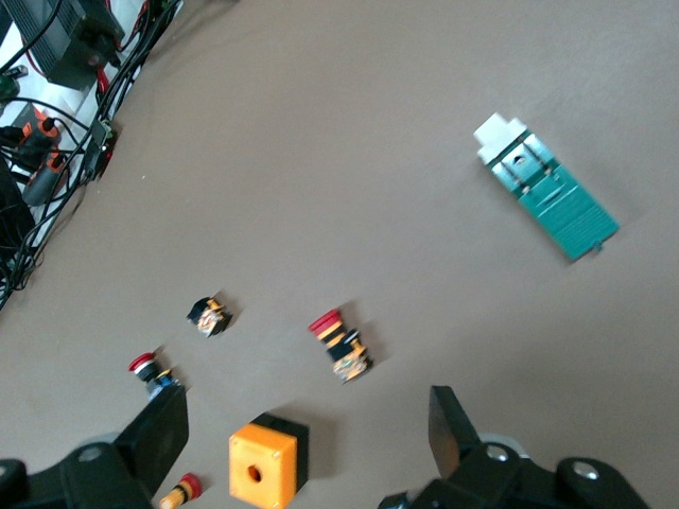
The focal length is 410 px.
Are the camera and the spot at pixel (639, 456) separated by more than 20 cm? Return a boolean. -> true
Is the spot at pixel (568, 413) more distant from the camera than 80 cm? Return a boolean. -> false
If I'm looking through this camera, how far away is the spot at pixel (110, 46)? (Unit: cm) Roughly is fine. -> About 56 cm.
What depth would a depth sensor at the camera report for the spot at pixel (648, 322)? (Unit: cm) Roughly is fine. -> Roughly 34 cm.
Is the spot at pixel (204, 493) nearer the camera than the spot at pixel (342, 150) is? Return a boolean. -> false
